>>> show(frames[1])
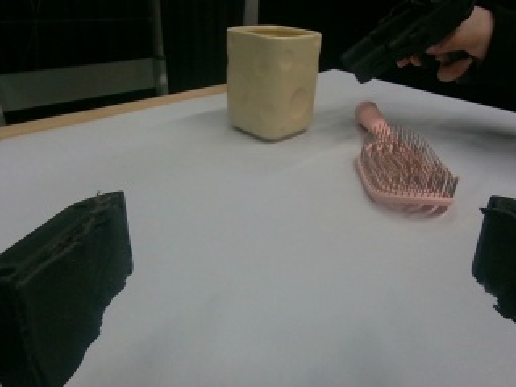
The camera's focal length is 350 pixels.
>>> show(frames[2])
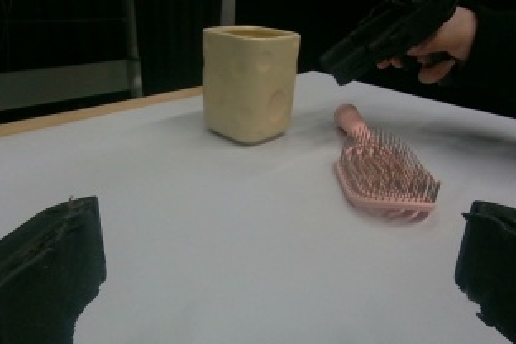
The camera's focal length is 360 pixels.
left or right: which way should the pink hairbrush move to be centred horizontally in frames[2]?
Left.
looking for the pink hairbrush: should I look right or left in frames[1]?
Right.
